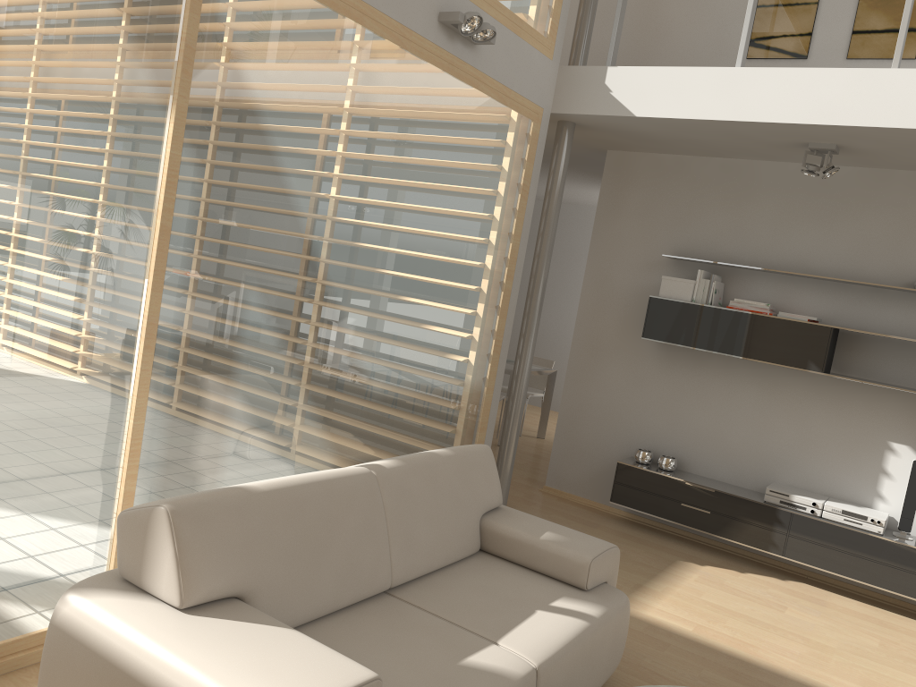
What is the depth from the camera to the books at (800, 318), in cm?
518.1
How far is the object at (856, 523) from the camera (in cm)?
499.6
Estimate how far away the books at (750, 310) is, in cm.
532.0
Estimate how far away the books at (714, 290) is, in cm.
547.8
